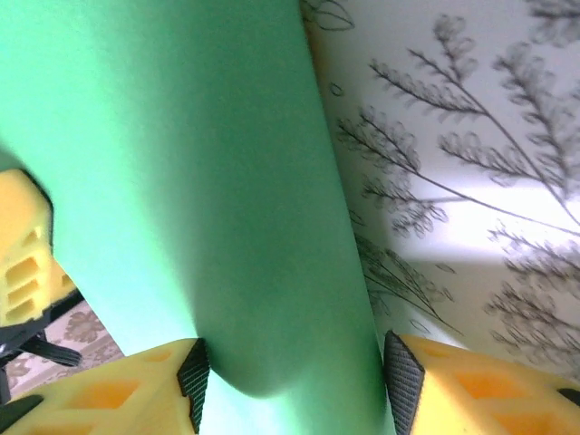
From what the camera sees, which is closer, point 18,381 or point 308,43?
point 308,43

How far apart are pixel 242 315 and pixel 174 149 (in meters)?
0.04

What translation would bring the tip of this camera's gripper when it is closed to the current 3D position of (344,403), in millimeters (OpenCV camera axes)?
(13, 14, -1)

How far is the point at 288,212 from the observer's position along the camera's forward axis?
78mm

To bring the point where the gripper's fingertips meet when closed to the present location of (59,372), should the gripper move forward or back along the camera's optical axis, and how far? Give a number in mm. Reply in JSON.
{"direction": "forward", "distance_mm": 525}

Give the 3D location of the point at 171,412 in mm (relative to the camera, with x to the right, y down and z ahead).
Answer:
(-23, 36, 65)

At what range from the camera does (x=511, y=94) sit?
5.6 centimetres

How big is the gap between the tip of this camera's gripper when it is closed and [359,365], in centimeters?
1.7

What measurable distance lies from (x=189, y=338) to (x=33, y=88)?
69 mm

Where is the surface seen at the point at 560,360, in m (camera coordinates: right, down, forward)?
(0.055, 0.029, 0.071)

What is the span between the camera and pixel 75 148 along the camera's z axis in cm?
8.3

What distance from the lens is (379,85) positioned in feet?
0.25

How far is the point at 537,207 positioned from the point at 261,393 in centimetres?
7.5

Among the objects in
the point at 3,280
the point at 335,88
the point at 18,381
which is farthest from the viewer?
the point at 18,381

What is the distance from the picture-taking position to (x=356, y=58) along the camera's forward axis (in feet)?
0.26

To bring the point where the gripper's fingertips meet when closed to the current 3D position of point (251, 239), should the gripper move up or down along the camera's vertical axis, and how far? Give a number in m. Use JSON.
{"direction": "up", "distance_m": 0.031}

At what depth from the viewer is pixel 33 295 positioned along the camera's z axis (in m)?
0.13

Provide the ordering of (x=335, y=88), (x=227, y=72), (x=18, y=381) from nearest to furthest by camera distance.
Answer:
1. (x=227, y=72)
2. (x=335, y=88)
3. (x=18, y=381)

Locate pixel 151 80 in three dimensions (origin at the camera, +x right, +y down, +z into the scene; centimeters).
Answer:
(-2.7, -2.6, 6.6)

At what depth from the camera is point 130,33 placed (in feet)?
0.21

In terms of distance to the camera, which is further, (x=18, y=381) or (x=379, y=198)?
(x=18, y=381)

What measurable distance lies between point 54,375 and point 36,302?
2.077 ft

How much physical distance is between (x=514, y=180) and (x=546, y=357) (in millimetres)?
40

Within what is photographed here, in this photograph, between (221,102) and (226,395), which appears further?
(226,395)

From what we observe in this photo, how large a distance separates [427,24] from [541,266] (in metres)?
0.05

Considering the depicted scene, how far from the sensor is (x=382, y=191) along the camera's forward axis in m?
0.09

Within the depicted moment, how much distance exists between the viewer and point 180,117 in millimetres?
68
